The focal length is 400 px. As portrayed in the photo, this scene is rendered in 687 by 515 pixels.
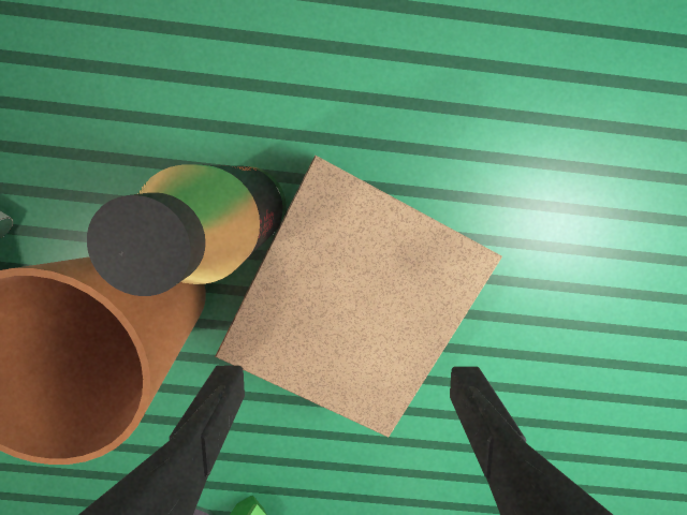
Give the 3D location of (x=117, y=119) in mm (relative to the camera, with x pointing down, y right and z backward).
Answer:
(-83, -137, -239)

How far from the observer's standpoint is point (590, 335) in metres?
0.271

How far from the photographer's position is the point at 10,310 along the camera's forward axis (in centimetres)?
18.4

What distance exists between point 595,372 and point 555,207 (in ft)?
0.403

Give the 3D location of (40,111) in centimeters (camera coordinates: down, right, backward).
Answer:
(-8.8, -18.2, -23.8)

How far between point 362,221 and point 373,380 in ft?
0.297

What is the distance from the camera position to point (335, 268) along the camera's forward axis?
209 mm

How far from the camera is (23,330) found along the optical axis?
0.194 meters

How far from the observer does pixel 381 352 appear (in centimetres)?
21.9

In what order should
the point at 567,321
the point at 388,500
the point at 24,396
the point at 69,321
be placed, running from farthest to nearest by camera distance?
1. the point at 388,500
2. the point at 567,321
3. the point at 69,321
4. the point at 24,396

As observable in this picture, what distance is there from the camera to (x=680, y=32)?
230mm

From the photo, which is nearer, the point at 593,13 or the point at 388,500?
the point at 593,13

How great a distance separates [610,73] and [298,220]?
8.07 inches

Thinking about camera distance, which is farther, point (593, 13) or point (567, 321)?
point (567, 321)

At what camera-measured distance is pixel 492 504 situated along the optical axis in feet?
0.989

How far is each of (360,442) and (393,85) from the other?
0.802 ft

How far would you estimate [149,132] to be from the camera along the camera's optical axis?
0.789 feet
